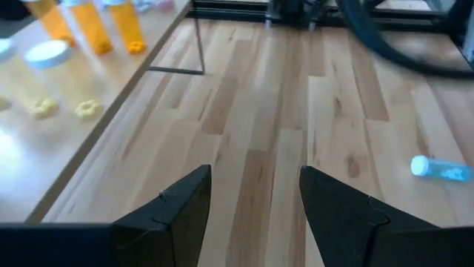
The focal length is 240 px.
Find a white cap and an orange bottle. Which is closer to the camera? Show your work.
White cap: at (49, 54), depth: about 16.5 cm
Orange bottle: at (48, 13), depth: about 25.3 cm
Depths: 16.5 < 25.3
Answer: white cap
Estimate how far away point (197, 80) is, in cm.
46.6
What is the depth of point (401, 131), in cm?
37.2
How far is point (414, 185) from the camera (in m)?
0.316
